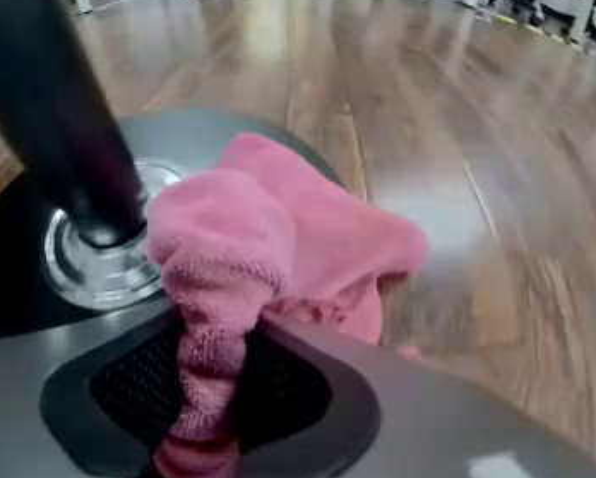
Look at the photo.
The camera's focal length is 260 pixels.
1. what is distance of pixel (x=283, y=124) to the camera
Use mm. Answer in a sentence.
Pixel (x=283, y=124) lies at roughly 236 mm from the camera.
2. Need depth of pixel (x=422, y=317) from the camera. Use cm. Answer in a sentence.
The distance from the camera to pixel (x=422, y=317) is 15.0 cm.
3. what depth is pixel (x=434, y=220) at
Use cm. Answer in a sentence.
The distance from the camera to pixel (x=434, y=220) is 18.6 cm.
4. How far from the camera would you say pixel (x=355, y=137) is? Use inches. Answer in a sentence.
The estimated depth of pixel (x=355, y=137) from the camera is 9.1 in.
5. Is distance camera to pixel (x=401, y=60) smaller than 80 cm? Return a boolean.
true
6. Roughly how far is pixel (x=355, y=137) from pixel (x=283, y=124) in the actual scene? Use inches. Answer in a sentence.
The vector from pixel (x=355, y=137) to pixel (x=283, y=124) has a length of 2.7 in.
